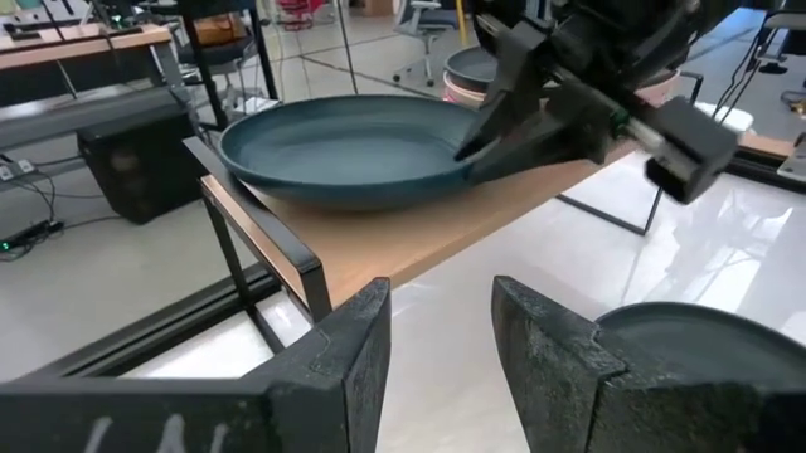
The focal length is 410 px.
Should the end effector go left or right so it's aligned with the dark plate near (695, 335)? Right for the dark plate near (695, 335).
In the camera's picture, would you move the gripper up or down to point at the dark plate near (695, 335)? Shift down, then it points at the dark plate near (695, 335).
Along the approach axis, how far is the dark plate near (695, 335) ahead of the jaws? Around 194 mm to go.
